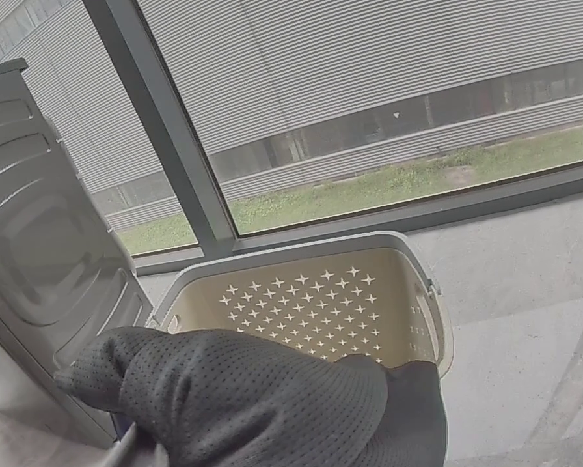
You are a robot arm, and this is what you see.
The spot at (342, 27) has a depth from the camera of 85 cm.
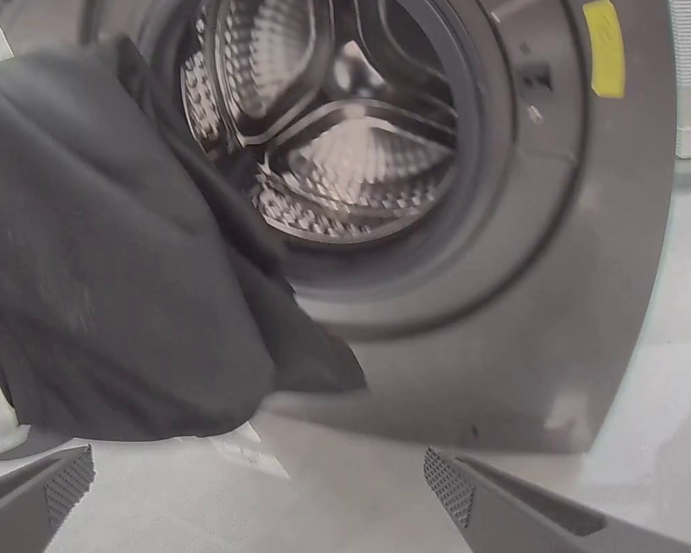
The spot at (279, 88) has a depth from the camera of 54 cm.
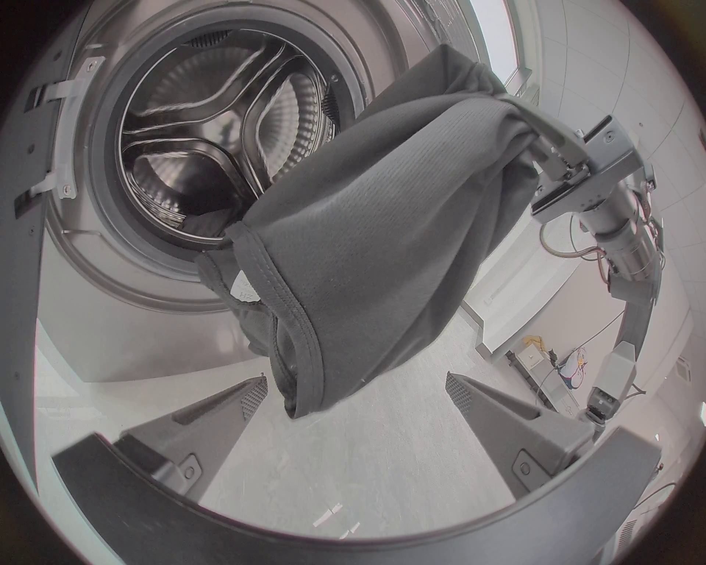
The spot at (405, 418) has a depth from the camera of 59 cm.
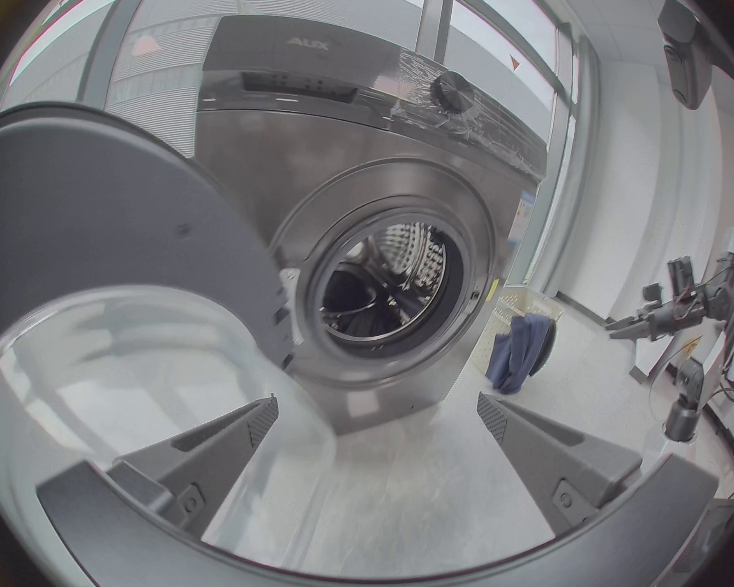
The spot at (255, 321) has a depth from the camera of 18 cm.
